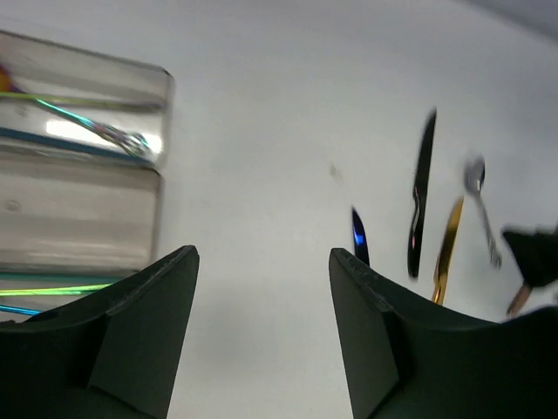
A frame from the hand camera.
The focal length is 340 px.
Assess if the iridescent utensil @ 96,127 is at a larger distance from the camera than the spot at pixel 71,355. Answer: Yes.
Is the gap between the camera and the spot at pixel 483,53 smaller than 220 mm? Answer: No.
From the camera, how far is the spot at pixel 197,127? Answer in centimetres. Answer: Estimated at 32 cm.
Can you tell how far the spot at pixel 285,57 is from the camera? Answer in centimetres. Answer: Its depth is about 35 cm.
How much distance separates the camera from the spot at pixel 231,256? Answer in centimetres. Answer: It's 34 cm away.
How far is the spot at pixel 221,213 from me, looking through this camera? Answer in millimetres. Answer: Looks like 332 mm.
